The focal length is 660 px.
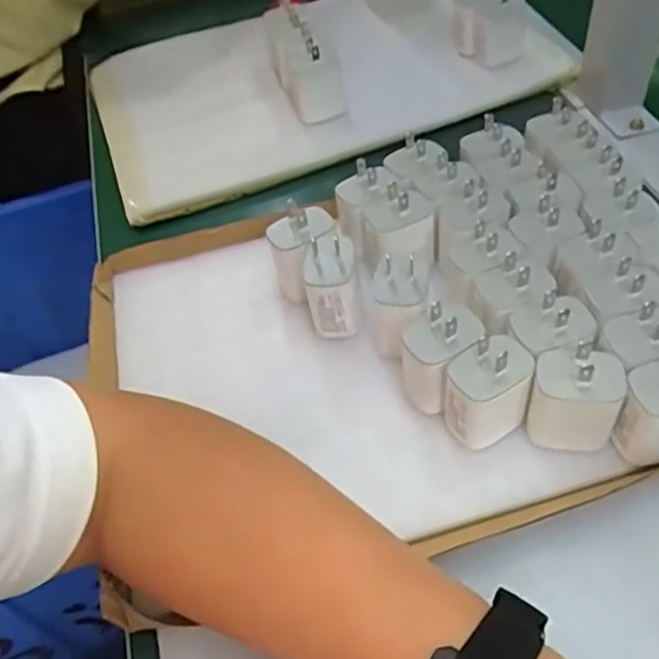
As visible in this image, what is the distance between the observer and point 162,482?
284 mm

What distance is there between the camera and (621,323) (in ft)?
1.076

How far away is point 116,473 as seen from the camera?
0.284 m

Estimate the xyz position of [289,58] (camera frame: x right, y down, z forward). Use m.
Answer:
(-0.034, -0.234, 0.566)

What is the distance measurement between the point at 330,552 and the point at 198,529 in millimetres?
55

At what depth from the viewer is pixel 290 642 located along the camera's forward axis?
0.865 ft

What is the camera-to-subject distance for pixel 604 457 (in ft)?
1.097

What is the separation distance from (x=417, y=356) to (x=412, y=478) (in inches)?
2.51

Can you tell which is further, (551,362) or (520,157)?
(520,157)

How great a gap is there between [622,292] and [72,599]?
1.655 ft

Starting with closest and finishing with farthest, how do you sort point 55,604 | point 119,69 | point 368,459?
point 368,459, point 55,604, point 119,69

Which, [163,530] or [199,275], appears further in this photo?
[199,275]

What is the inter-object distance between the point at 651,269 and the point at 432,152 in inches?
6.11

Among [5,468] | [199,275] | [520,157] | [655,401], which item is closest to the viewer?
[5,468]

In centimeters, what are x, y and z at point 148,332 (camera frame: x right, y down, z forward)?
(-12.1, 0.2, 44.8)

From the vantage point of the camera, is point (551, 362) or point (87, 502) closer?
point (87, 502)

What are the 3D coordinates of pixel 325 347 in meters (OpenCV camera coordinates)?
(-0.002, 0.011, 0.402)

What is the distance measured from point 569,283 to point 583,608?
0.163m

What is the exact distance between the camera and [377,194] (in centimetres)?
41.6

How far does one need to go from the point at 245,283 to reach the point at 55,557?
0.736 ft

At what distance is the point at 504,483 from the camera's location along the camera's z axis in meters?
0.334

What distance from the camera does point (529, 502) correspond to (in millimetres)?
330

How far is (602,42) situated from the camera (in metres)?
0.507
